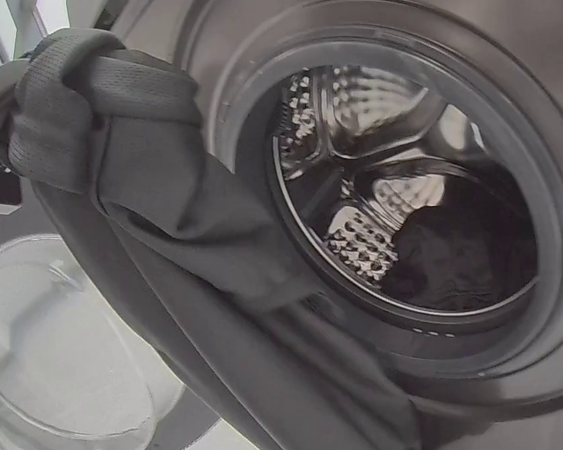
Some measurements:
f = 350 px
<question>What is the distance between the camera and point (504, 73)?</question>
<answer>146 millimeters</answer>
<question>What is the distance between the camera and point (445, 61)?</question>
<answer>163 millimeters</answer>
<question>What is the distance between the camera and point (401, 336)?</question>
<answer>358 millimeters</answer>
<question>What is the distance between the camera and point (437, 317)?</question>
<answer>356 millimeters</answer>
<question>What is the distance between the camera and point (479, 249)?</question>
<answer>386 millimeters</answer>
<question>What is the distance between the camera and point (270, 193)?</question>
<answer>402 millimeters</answer>
